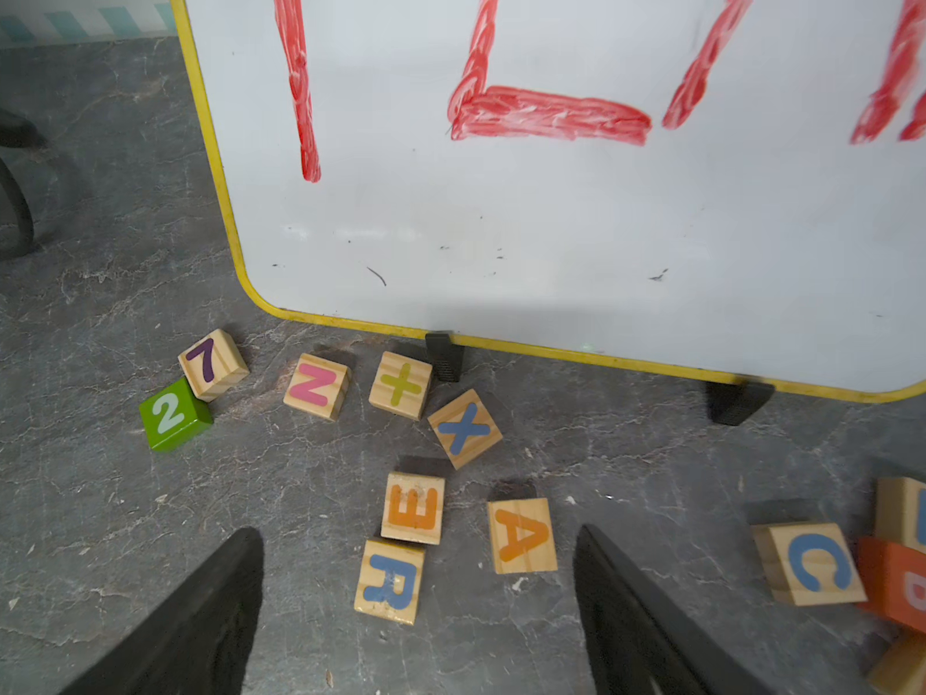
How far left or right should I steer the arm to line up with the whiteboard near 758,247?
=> right 141 millimetres
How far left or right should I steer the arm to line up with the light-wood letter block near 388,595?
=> left 16 millimetres
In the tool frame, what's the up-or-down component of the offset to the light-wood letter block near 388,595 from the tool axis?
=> down 98 millimetres
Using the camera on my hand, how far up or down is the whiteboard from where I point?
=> up 47 millimetres
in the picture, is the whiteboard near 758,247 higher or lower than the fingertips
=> higher
